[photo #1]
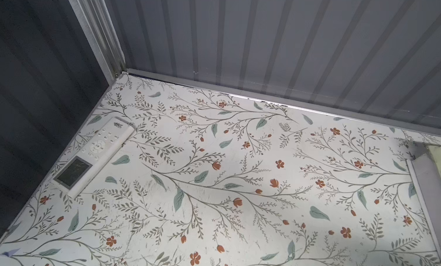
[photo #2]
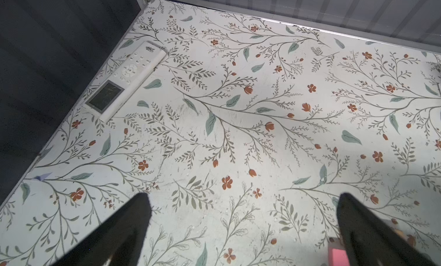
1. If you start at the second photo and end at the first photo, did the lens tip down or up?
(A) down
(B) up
B
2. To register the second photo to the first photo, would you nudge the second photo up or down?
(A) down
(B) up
A
